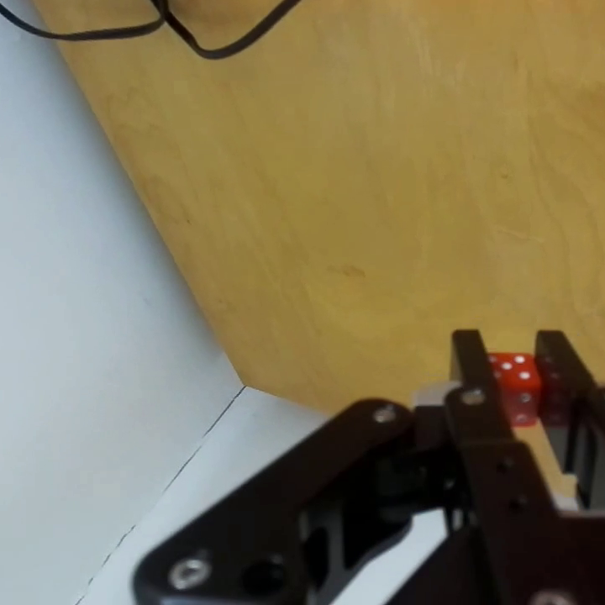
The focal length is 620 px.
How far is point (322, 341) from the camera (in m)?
0.47
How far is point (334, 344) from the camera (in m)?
0.46
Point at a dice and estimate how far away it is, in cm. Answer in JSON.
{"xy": [520, 386], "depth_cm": 15.3}
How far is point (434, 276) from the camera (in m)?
0.36
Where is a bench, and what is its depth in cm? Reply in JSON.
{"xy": [439, 211], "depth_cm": 31.9}
